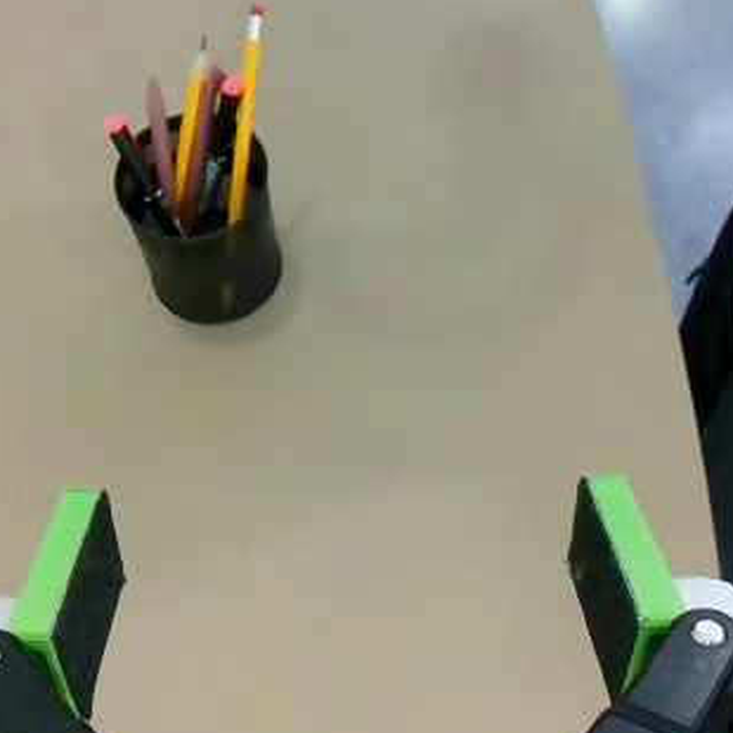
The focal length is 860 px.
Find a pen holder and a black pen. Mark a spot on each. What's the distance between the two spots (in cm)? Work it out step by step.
Pen holder: pixel (213, 275), depth ≈ 46.4 cm
Black pen: pixel (119, 131), depth ≈ 43.8 cm
Difference across the image ≈ 9.0 cm
Depth difference = 46.4 − 43.8 = 2.6 cm
Total distance = √(difference across the image² + depth difference²) = √(9.0² + 2.6²) = 9.4 cm
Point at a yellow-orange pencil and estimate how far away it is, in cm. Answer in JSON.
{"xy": [239, 166], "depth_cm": 45.4}
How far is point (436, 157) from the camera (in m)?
0.568
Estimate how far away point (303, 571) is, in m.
0.435
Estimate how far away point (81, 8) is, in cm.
65.1
